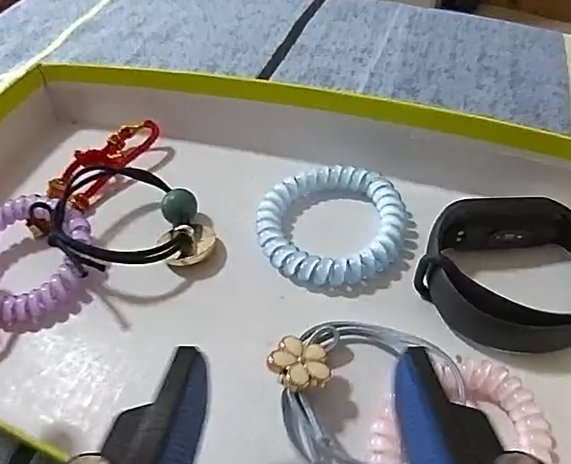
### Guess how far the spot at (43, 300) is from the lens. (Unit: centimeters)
Roughly 17.2 cm.

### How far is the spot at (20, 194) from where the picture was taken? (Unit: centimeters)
Roughly 22.2 cm.

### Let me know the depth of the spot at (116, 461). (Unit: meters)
Roughly 0.080 m.

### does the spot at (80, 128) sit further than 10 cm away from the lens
Yes.

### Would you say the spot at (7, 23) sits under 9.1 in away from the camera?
No.

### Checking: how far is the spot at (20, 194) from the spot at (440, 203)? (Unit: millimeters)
Roughly 176 mm.

